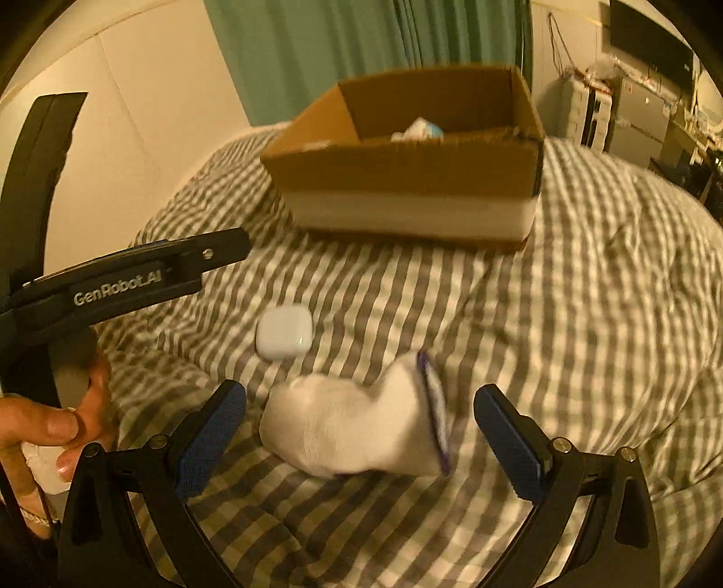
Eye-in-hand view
Depth estimate for the spot at pixel (x=190, y=231), please. (in mm)
=> approx. 328 mm
quick check: the spot at pixel (x=501, y=154) or the spot at pixel (x=198, y=130) closer to cam?
=> the spot at pixel (x=501, y=154)
Please verify whether the lens is less than 67 mm from the spot at pixel (x=389, y=398). True or false?
=> false
Please tell me the depth of the spot at pixel (x=474, y=520) as seen from the camera. (in mm)
=> approx. 105 mm
how far away is the spot at pixel (x=198, y=130) from the spot at pixel (x=389, y=398)
(in mm)
=> approx. 835 mm
What's the camera depth reading for the spot at pixel (x=515, y=251) (mm)?
=> approx. 217 mm
Find the depth of the spot at pixel (x=529, y=432). (in mm)
=> approx. 71 mm
